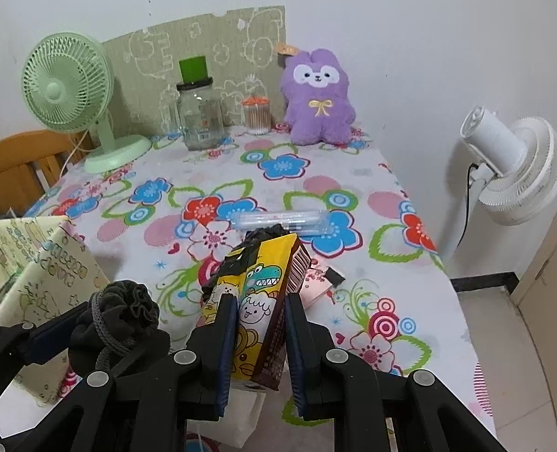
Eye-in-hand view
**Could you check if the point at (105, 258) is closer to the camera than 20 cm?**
No

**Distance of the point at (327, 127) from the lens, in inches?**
The point at (327, 127) sits about 20.0 in away.

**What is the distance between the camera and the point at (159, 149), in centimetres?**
58.5 cm, roughly.

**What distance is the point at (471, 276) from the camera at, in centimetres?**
101.4 cm from the camera.

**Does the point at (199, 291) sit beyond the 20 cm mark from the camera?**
Yes

